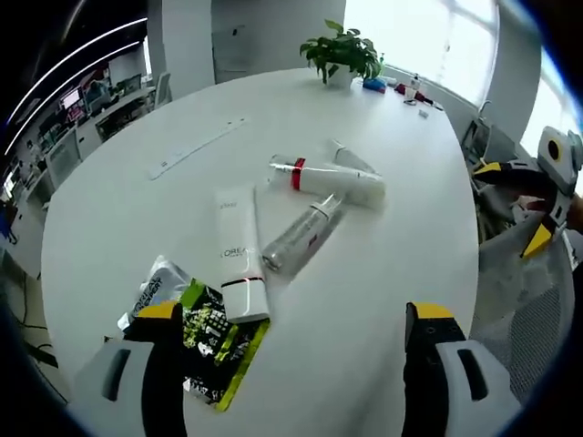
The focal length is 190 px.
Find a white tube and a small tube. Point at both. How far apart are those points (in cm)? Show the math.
White tube: pixel (241, 275), depth ≈ 16.9 cm
Small tube: pixel (290, 246), depth ≈ 19.4 cm
Gap across the image ≈ 5.1 cm
Depth gap = 19.4 − 16.9 = 2.5 cm
Straight-line distance = √(gap across the image² + depth gap²) = √(5.1² + 2.5²) = 5.7 cm
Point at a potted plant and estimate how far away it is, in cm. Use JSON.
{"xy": [344, 56], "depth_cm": 58.7}
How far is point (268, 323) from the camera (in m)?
0.168
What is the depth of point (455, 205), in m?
0.288
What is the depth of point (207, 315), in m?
0.164
